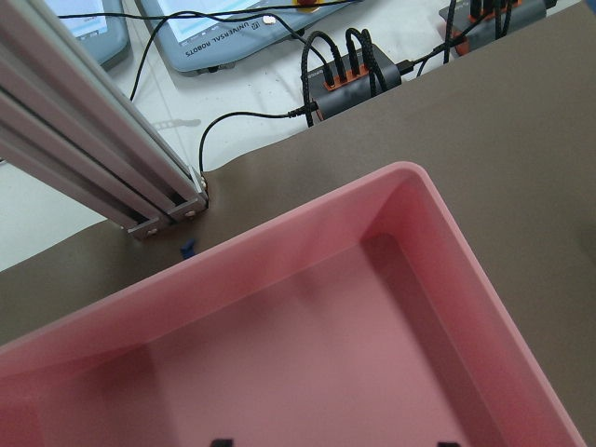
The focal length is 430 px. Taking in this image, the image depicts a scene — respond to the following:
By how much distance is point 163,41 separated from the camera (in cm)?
51.0

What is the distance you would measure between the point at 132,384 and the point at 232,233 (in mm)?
135

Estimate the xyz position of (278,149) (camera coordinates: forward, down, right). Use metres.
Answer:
(0.364, -0.062, -0.017)

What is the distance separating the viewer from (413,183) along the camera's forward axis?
0.245 meters

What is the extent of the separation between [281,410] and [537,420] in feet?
0.530

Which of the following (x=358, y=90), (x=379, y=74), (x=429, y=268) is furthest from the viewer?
(x=358, y=90)

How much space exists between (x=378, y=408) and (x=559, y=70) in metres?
0.307

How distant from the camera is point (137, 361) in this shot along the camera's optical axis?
12.83 inches

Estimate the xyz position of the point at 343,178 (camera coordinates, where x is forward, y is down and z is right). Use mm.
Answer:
(351, -36, 36)

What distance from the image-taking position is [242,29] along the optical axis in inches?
19.55

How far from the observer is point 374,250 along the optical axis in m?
0.329

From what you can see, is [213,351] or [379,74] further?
[379,74]

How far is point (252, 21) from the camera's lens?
0.497m

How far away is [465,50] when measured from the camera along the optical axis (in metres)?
0.470

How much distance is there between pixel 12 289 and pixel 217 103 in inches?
11.26

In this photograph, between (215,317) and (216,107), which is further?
(216,107)

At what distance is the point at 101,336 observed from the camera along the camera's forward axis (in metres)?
0.279

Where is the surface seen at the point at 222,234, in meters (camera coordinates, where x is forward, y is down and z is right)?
(0.348, 0.010, -0.062)

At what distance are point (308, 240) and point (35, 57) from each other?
0.174 metres

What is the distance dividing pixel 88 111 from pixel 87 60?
2.3 centimetres

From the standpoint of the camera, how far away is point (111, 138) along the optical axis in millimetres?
236

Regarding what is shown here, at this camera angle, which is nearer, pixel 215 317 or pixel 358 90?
pixel 215 317

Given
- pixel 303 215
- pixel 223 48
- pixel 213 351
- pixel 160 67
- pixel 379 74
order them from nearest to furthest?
pixel 303 215 → pixel 213 351 → pixel 379 74 → pixel 223 48 → pixel 160 67
